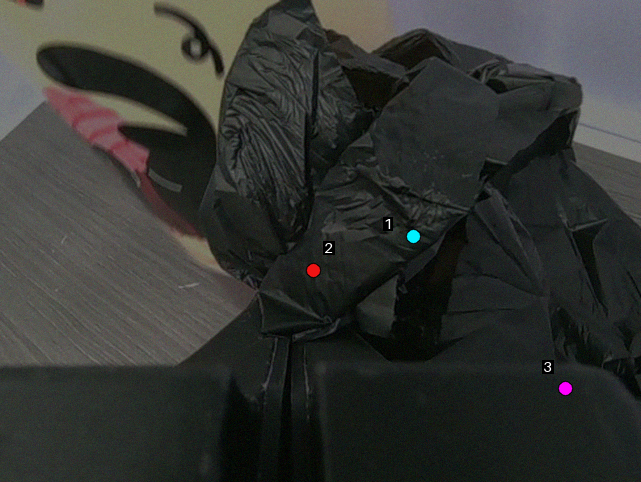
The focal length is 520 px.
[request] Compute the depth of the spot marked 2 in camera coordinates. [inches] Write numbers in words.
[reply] four inches
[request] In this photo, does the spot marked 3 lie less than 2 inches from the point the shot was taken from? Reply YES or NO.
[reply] YES
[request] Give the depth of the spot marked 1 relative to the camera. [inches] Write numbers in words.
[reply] four inches
